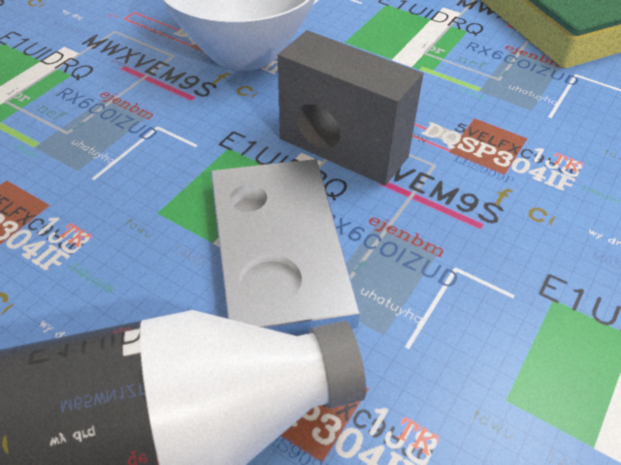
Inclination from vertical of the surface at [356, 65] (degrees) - 90 degrees
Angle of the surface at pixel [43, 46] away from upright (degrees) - 90 degrees
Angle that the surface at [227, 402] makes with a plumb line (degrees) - 48 degrees
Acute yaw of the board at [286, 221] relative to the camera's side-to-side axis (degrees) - 80 degrees
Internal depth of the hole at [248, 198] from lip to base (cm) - 1 centimetre
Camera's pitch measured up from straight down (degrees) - 41 degrees
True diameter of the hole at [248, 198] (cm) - 2 centimetres
